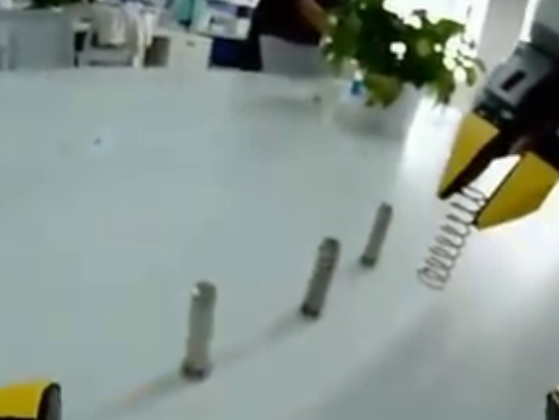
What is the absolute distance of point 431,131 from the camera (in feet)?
3.684

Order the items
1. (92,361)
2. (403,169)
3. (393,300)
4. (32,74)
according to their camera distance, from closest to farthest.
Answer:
(92,361) < (393,300) < (403,169) < (32,74)

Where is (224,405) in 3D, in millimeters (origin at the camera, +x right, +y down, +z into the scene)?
(-30, 102, 202)

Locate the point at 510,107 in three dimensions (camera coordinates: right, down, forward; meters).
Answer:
(0.123, -0.054, 0.195)

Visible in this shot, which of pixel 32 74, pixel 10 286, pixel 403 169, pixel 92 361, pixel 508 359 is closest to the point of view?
pixel 92 361

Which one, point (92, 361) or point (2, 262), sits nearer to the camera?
point (92, 361)

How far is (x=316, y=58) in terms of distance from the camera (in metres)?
1.481

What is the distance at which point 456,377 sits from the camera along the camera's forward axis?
247 millimetres

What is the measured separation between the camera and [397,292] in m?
0.335

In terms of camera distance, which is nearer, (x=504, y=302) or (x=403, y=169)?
(x=504, y=302)

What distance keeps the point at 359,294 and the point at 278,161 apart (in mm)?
304

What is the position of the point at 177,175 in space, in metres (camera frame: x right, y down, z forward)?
(-0.117, -0.039, 0.467)

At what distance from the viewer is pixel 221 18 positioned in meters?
4.551

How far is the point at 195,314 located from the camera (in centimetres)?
19.7

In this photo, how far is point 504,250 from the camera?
45.1cm

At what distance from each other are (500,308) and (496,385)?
109mm

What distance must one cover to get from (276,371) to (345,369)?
0.044 m

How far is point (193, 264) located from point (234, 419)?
0.144 metres

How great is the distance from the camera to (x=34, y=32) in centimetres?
93.0

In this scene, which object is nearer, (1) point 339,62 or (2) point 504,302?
(2) point 504,302

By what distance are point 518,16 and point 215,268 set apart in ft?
16.683

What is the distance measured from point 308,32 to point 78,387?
1464mm

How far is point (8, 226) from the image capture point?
0.298m
